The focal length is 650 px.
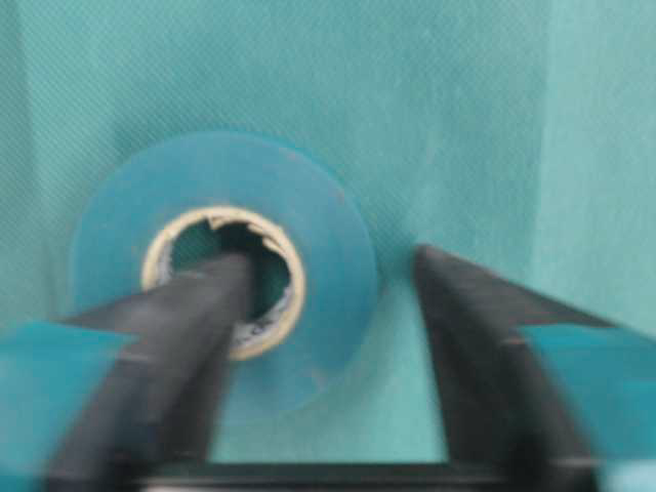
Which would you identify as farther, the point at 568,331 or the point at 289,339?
the point at 289,339

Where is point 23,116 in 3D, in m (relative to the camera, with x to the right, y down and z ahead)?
(-0.072, -0.030, 0.158)

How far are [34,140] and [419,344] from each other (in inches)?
4.39

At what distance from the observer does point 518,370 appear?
3.87 inches

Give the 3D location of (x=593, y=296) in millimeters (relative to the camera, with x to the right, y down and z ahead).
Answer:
(73, 15, 173)

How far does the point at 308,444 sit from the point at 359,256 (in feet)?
0.206

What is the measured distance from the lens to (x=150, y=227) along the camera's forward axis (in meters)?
0.149

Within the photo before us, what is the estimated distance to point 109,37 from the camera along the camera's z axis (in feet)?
0.508

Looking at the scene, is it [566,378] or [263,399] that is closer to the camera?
[566,378]

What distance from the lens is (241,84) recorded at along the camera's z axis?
0.158 m

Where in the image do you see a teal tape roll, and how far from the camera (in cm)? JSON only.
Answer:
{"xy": [334, 269], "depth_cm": 15.1}

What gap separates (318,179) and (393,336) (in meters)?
0.052

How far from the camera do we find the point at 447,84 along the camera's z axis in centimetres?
15.9

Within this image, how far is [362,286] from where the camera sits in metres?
0.152

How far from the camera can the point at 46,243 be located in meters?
0.166

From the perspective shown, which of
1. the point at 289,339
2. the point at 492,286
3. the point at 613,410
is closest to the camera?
the point at 613,410

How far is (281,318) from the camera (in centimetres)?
15.5

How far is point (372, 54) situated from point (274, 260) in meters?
0.056
